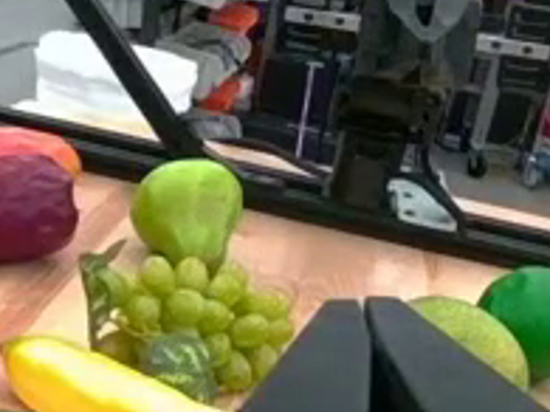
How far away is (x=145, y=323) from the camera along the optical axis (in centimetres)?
44.0

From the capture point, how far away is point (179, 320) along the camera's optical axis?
17.74 inches

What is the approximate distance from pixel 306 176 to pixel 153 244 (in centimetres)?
25.2

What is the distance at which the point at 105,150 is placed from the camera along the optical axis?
783 mm

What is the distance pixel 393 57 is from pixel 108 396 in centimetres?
28.6

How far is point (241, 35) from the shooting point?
3278 millimetres

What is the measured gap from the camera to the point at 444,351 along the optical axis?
0.089m

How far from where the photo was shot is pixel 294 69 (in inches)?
155.55

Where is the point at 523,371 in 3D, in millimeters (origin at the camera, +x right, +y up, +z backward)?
(124, -82, -460)

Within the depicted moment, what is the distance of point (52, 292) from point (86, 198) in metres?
0.173

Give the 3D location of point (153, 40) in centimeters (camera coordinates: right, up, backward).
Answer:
(-37.9, 51.6, -282.7)

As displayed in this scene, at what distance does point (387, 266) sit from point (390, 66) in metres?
0.186

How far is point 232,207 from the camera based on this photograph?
0.618 metres

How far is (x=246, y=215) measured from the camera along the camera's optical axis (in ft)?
2.470

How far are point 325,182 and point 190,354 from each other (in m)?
0.382

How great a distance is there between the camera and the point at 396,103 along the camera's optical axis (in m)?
0.727

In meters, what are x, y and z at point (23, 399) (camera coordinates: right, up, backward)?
(-0.116, -0.089, -0.422)
